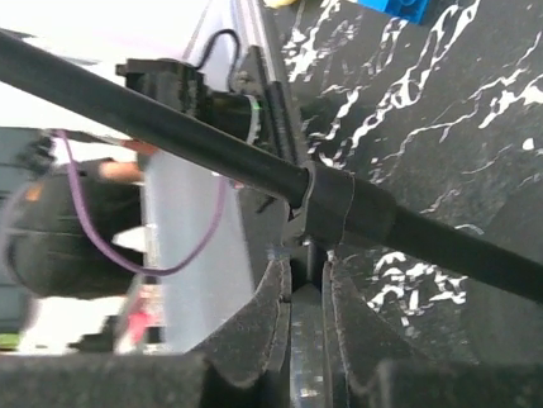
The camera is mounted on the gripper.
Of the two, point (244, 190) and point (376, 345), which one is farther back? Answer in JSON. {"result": "point (244, 190)"}
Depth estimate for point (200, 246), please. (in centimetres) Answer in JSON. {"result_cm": 69.5}
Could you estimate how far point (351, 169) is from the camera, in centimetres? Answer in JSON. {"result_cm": 40.0}
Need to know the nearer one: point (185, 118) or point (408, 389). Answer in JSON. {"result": "point (408, 389)"}
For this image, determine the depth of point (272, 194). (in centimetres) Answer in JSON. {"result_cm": 15.9}
